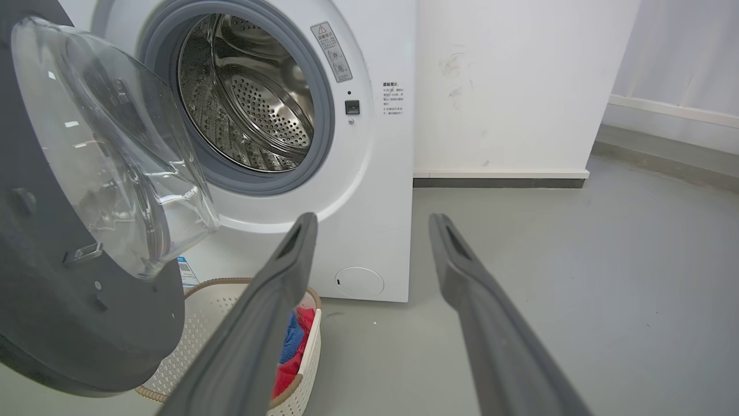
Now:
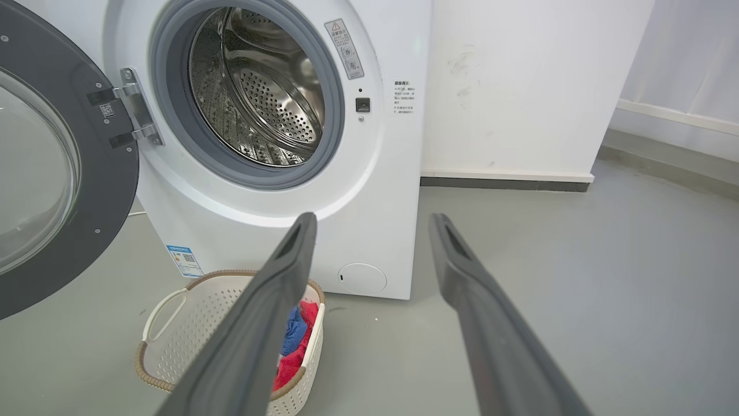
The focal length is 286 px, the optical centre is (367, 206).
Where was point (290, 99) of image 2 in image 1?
[282, 105]
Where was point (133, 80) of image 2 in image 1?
[123, 89]
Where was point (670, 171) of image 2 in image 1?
[665, 165]
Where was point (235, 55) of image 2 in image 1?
[226, 62]
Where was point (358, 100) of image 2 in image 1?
[347, 103]
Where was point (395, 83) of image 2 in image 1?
[383, 84]
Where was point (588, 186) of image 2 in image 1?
[583, 182]
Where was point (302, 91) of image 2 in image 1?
[294, 96]
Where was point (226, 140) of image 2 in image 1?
[218, 147]
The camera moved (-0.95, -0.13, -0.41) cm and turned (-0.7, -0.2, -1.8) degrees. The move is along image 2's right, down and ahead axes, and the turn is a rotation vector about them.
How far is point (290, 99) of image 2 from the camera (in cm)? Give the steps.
In image 1: (282, 105)
Lens distortion: small
Corrected for the turn = (282, 105) rotated by (0.7, 0.2, 1.8) degrees = (286, 99)
Disparity in x = 286 - 290 = -4 px, too small to triangulate
Estimated depth: about 85.4 cm
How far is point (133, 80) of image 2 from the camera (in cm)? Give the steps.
In image 1: (123, 89)
Lens distortion: too large to triangulate
Estimated depth: about 48.8 cm
